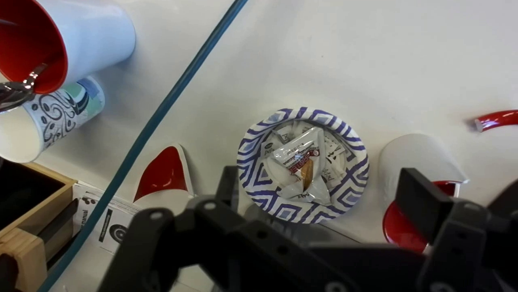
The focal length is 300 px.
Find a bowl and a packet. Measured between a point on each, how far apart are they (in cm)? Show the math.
Bowl: at (261, 185), depth ≈ 37.4 cm
Packet: at (299, 155), depth ≈ 34.2 cm
Offset in the image plane ≈ 5.8 cm
Depth offset = 37.4 - 34.2 = 3.2 cm
Distance = sqrt(offset in the image plane^2 + depth offset^2) = sqrt(5.8^2 + 3.2^2) = 6.6 cm
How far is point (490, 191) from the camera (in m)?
0.334
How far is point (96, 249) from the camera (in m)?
0.549
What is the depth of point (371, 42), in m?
0.294
